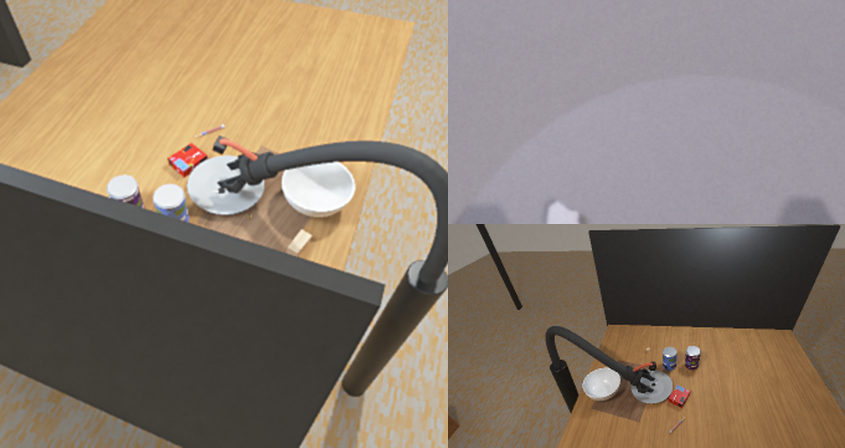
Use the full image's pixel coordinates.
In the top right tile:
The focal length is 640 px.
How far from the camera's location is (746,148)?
0.14m

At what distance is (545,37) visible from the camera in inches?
5.62

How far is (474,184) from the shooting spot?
5.56 inches

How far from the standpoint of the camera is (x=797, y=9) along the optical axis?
0.457ft

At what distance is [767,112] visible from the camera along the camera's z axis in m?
0.14

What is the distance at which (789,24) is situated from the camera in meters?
0.14

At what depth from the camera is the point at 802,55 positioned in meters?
0.14

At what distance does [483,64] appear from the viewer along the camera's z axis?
0.465 feet
